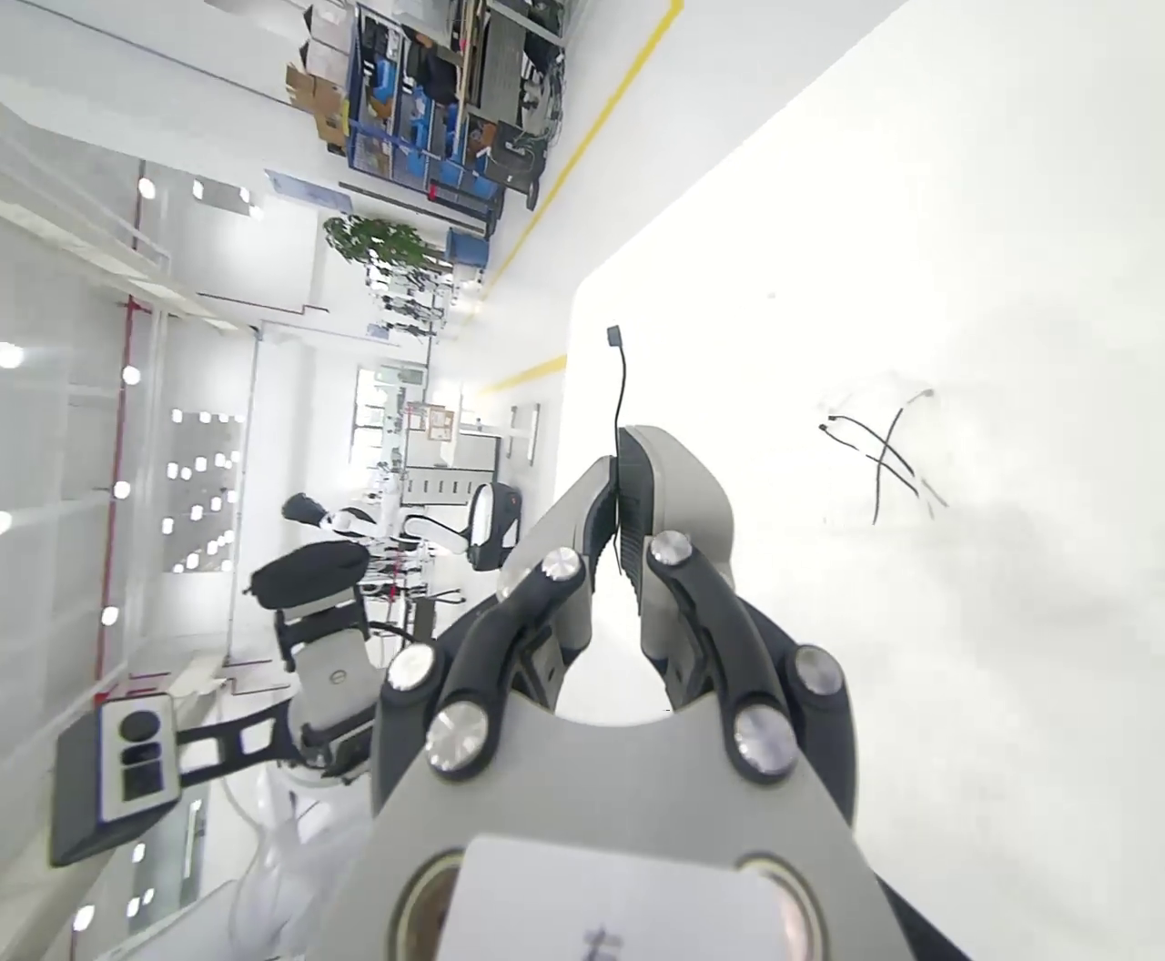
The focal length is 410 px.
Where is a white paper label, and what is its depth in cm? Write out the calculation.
Location: (523, 899)
Edge pixels: (452, 898), (776, 898)
Apparent span = 776 - 452 = 324 px
Actual span: about 3.5 cm
Distance = focal length * actual span / apparent span = 410 * 3.5 / 324 = 4.4 cm
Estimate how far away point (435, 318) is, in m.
5.98
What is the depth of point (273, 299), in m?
5.43
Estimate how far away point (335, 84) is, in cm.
370.2
